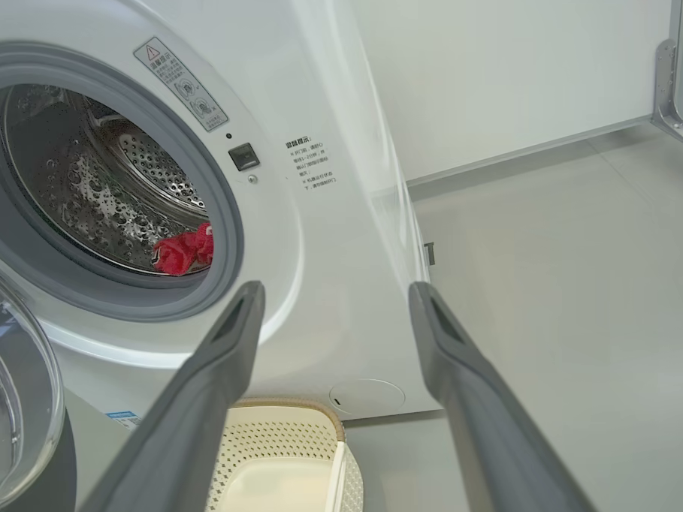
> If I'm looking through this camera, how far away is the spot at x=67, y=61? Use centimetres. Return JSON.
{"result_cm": 25.4}
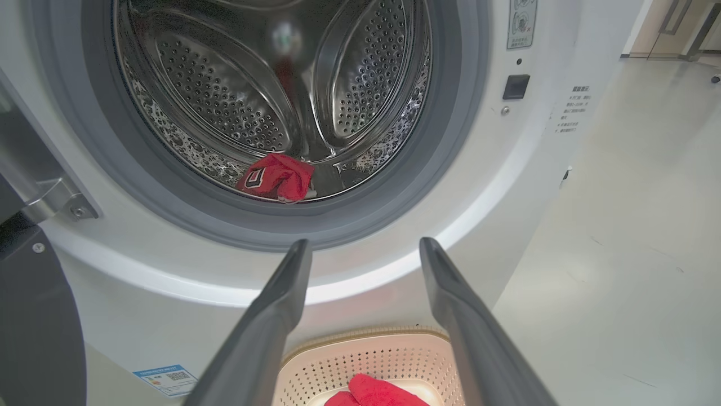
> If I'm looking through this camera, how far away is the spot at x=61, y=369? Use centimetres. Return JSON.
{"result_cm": 17.7}
